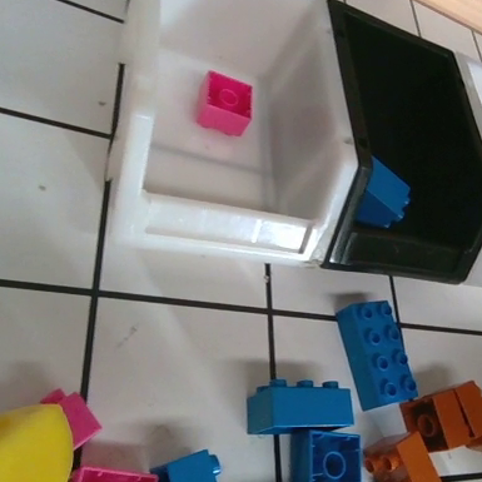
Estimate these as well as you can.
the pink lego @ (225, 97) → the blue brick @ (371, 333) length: 7 inches
